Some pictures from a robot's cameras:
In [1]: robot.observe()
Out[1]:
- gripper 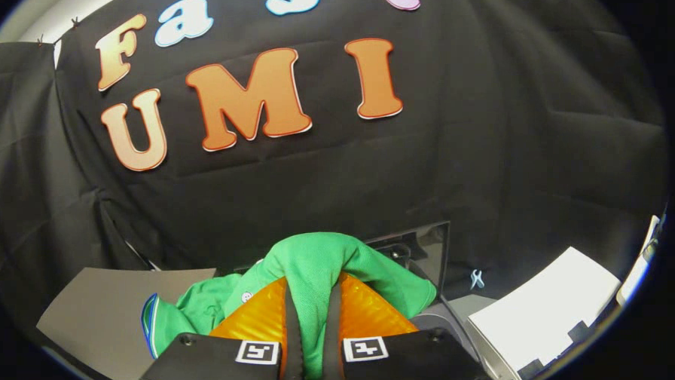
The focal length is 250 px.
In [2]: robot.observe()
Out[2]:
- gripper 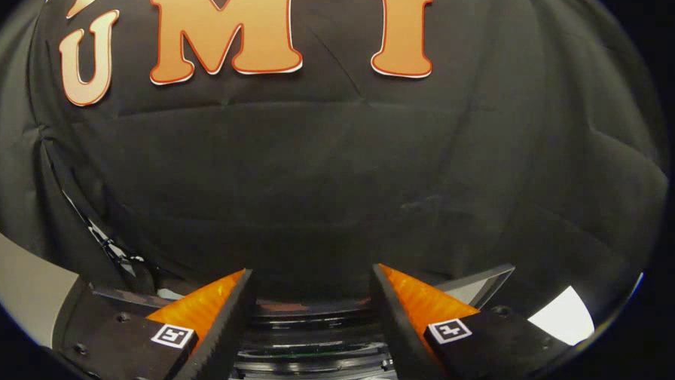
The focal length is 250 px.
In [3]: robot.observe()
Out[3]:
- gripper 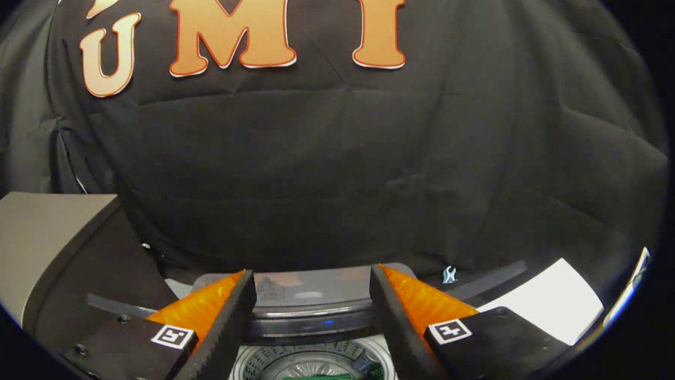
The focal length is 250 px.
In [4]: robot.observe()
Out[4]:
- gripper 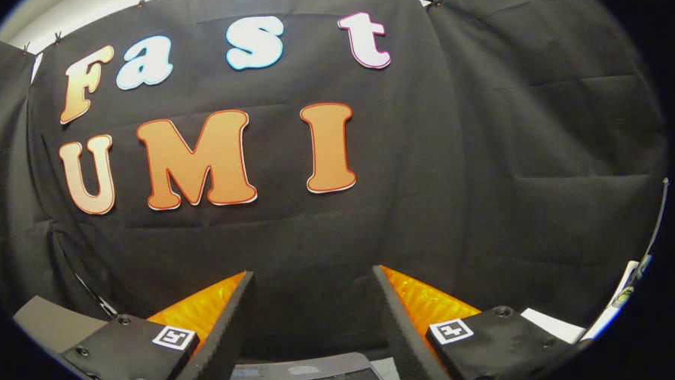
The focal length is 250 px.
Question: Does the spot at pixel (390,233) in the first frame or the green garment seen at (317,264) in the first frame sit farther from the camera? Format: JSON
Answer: {"result": "spot at pixel (390,233) in the first frame"}

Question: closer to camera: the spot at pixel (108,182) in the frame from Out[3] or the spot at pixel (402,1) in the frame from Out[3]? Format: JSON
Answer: {"result": "spot at pixel (402,1) in the frame from Out[3]"}

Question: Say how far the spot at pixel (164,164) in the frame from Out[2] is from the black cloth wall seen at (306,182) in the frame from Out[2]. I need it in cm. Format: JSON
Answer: {"result_cm": 41.5}

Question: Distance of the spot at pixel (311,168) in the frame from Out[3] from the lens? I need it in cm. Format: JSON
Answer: {"result_cm": 75.3}

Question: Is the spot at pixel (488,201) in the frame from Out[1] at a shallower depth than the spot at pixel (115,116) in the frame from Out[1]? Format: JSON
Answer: {"result": false}

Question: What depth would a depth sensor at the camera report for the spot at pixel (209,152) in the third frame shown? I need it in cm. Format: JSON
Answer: {"result_cm": 68.7}

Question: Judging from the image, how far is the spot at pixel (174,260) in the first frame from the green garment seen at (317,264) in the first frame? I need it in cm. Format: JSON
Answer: {"result_cm": 122.5}

